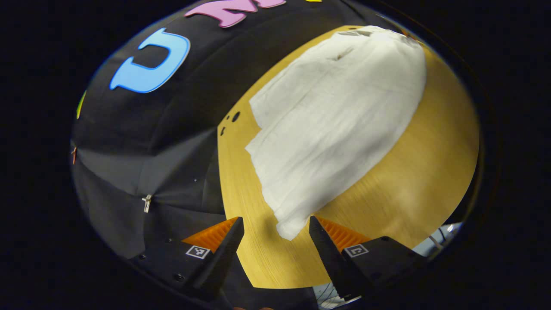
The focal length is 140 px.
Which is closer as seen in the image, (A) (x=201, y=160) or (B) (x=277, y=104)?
(B) (x=277, y=104)

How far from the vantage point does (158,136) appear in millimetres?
452

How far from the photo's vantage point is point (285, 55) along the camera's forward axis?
0.462 metres

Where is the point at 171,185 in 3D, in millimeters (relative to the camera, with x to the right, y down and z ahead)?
(-503, 146, 523)

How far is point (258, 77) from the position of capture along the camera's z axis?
1.714 feet

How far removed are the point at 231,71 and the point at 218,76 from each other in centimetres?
6.1

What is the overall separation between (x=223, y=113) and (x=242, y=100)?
12.4cm

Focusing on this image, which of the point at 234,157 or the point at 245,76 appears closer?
the point at 234,157

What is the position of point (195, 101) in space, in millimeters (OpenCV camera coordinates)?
(-335, -273, 463)

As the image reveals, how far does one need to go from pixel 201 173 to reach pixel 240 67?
584 mm

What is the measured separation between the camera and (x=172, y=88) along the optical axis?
0.350m

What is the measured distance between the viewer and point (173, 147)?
1.737ft

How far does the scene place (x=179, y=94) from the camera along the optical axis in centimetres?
39.2

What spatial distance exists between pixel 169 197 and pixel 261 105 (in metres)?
0.640

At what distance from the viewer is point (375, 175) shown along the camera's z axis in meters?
0.141

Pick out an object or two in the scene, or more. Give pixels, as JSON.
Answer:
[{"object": "light wooden table", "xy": [413, 181]}, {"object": "black cloth wall", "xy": [141, 142]}]

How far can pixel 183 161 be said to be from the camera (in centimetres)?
56.3

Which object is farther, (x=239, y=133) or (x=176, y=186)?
(x=176, y=186)
